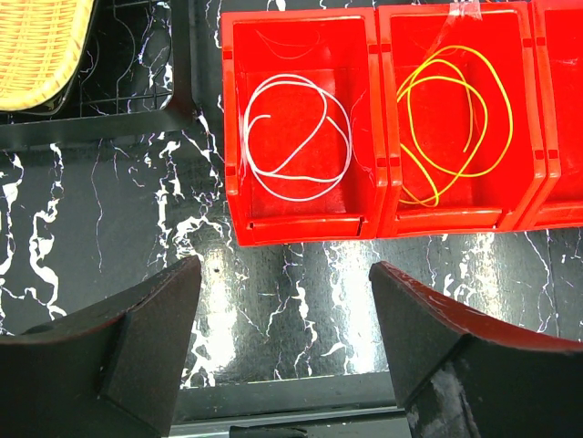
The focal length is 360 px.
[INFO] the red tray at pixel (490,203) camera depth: 12.6 inches
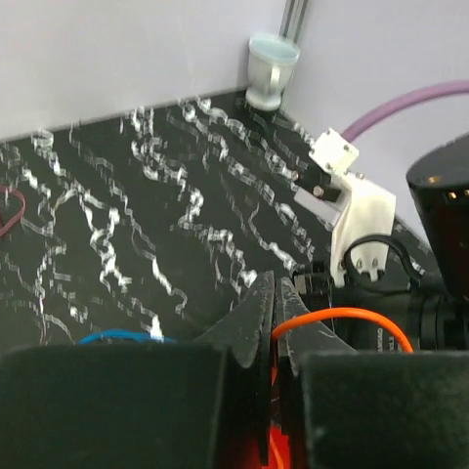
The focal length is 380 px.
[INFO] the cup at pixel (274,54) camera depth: 25.5 inches
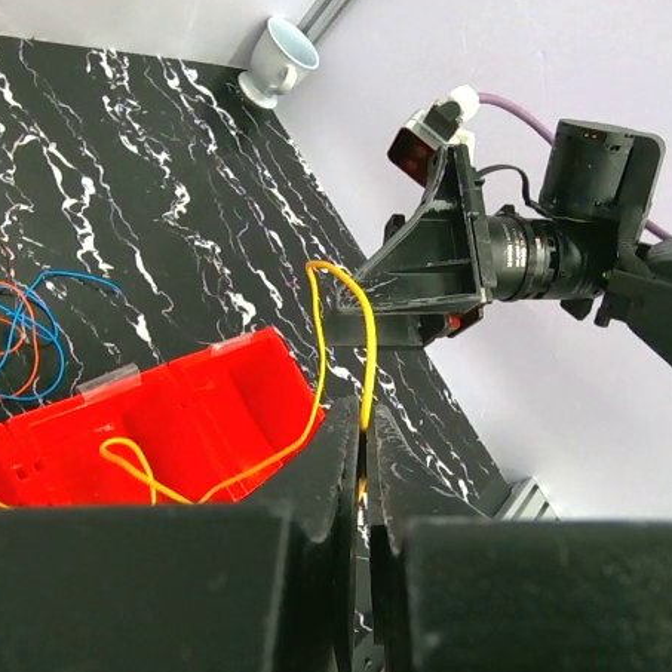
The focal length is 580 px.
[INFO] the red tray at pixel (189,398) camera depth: 17.5 inches
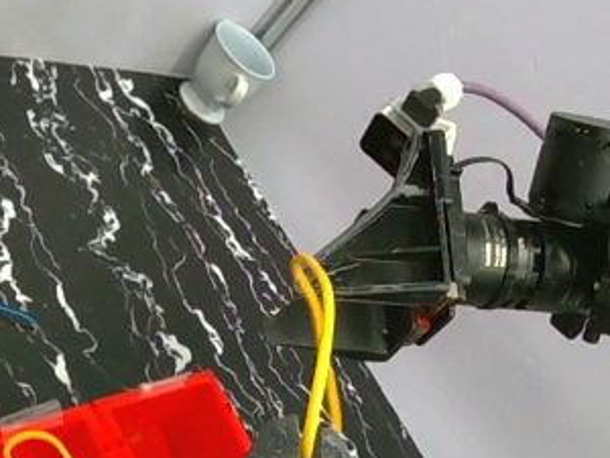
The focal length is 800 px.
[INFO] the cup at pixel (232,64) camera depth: 35.8 inches
